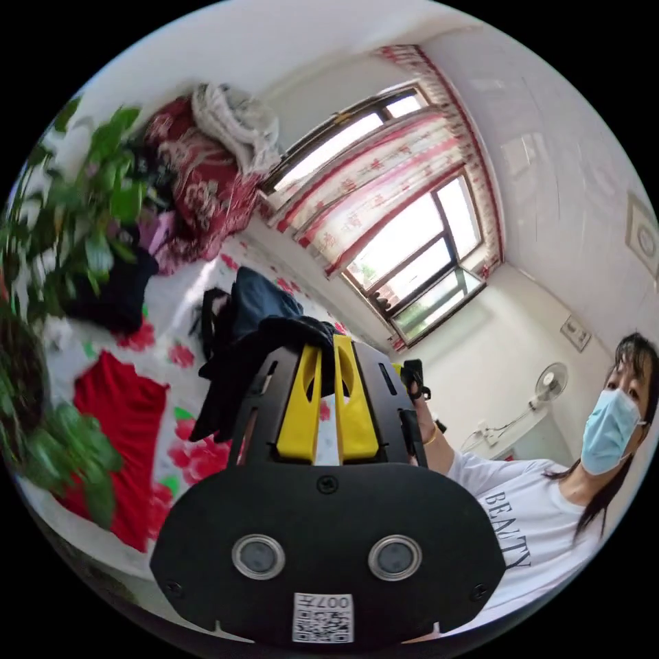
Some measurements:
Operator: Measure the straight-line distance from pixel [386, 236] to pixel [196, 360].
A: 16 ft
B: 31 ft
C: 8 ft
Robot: C: 8 ft
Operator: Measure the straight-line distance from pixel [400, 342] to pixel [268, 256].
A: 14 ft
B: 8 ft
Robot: B: 8 ft
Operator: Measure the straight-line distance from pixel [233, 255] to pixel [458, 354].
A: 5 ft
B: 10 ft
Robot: B: 10 ft
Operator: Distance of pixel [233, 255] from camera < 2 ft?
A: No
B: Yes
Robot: A: No
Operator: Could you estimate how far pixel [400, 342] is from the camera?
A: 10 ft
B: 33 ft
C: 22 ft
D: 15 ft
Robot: A: 10 ft
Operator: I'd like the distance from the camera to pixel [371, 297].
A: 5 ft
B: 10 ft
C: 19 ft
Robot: B: 10 ft
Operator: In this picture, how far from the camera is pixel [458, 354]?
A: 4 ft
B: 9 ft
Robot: B: 9 ft
